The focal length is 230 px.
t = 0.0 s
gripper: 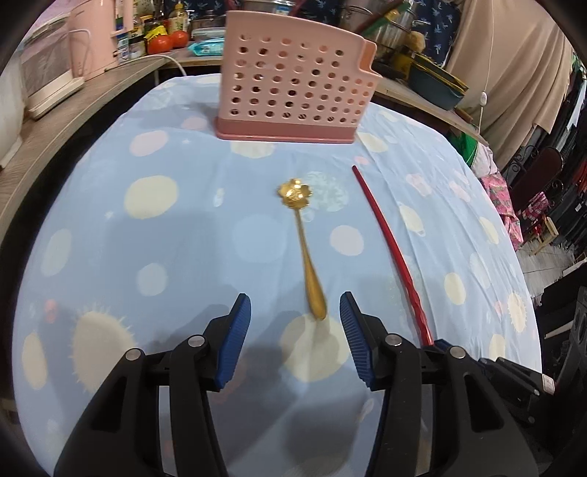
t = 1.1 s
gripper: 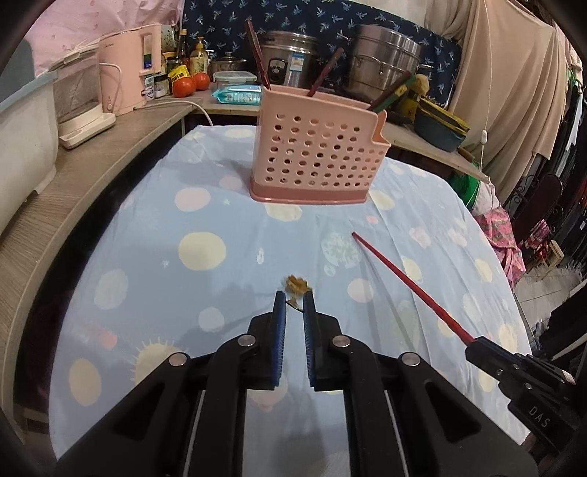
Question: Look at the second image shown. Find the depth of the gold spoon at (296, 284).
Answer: 8.6 in

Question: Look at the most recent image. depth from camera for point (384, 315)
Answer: 8.4 in

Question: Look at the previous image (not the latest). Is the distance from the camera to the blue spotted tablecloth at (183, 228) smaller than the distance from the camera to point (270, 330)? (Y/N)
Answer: N

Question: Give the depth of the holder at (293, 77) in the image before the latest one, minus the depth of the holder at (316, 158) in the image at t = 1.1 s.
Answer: -3.2 in

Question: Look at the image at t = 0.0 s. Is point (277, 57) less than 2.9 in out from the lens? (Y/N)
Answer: N

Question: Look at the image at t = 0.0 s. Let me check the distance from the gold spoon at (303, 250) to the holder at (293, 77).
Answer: 6.7 in

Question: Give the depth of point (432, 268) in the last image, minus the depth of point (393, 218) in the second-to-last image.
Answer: 2.4 in

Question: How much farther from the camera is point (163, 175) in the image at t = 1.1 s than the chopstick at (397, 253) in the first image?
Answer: 4.4 in

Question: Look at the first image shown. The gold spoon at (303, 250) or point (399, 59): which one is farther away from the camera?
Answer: Point (399, 59)

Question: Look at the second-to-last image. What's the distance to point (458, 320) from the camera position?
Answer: 6.3 in

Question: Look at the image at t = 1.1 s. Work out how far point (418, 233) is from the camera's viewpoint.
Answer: 12.5 in

